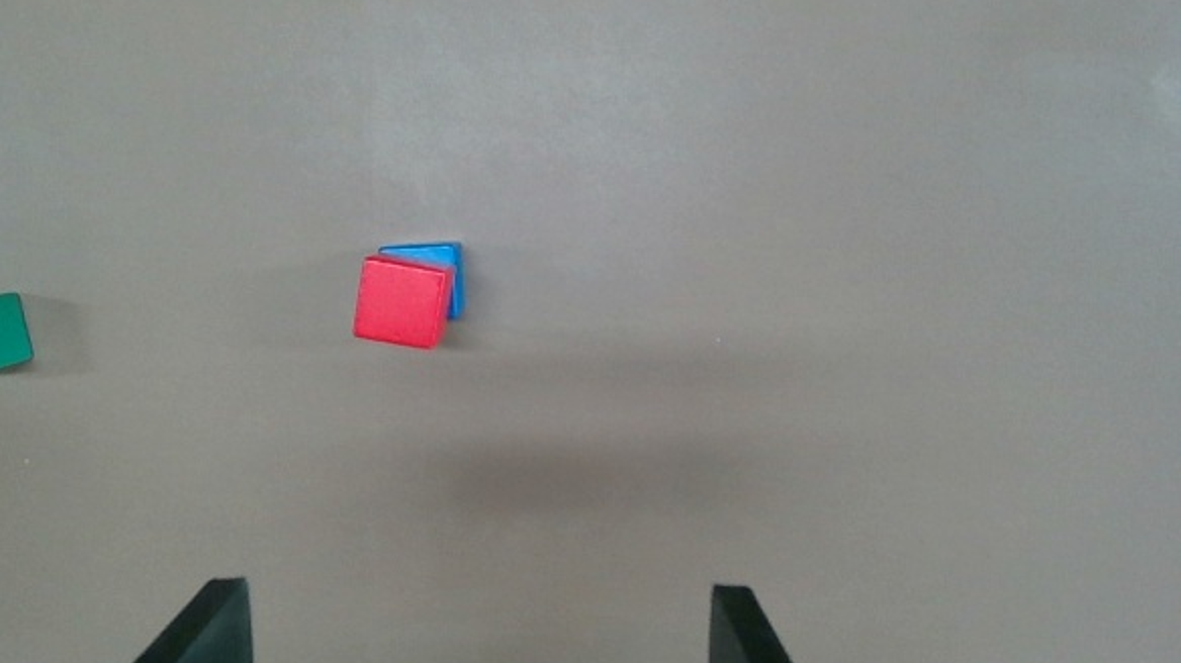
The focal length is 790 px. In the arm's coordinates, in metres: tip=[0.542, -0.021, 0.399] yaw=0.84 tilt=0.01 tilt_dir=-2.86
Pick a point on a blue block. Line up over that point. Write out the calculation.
Blue block: at (445, 253)
Going straight down, the gripper lands at: (525, 338)
Offset right in the image ≈ -0.050 m
Offset up in the image ≈ 0.063 m
Image right, in the arm's axes = (cos(yaw), sin(yaw)) = (cos(0.84), sin(0.84)) = (0.667, 0.745)
Image up, in the arm's axes = (-sin(yaw), cos(yaw)) = (-0.745, 0.667)
Move = offset right × image right + offset up × image up = -0.050 × (0.667, 0.745) + 0.063 × (-0.745, 0.667) = (-0.080, 0.005) m
Goal = tip + move = (0.542, -0.021) + (-0.080, 0.005) = (0.462, -0.016) m
Distance to move = √((-0.080)² + 0.005²) = 0.080 m
Lined up to begin with (within 0.02 m)? 0.080 ≥ 0.02, so no
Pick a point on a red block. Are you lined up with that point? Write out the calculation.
Red block: at (401, 308)
Going straight down, the gripper lands at: (525, 338)
Offset right in the image ≈ -0.070 m
Offset up in the image ≈ 0.034 m
Image right, in the arm's axes = (cos(yaw), sin(yaw)) = (cos(0.84), sin(0.84)) = (0.667, 0.745)
Image up, in the arm's axes = (-sin(yaw), cos(yaw)) = (-0.745, 0.667)
Move = offset right × image right + offset up × image up = -0.070 × (0.667, 0.745) + 0.034 × (-0.745, 0.667) = (-0.072, -0.029) m
Goal = tip + move = (0.542, -0.021) + (-0.072, -0.029) = (0.470, -0.050) m
Distance to move = √((-0.072)² + (-0.029)²) = 0.078 m
Lined up (within 0.02 m)? 0.078 ≥ 0.02, so no
